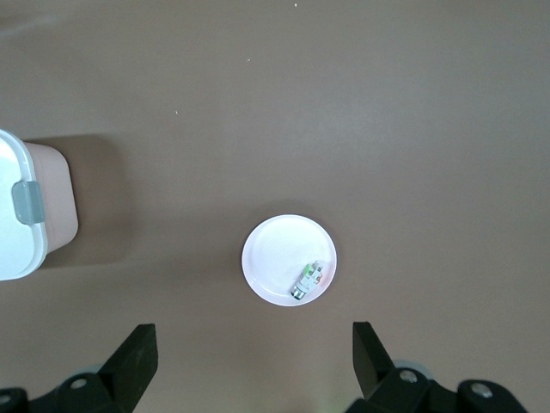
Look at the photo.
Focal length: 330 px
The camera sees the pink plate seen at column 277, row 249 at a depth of 0.66 m.
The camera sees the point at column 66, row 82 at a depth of 0.63 m.
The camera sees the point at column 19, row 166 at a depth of 0.50 m.
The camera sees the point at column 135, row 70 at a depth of 0.62 m.
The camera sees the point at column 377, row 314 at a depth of 0.68 m.
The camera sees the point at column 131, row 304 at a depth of 0.69 m.
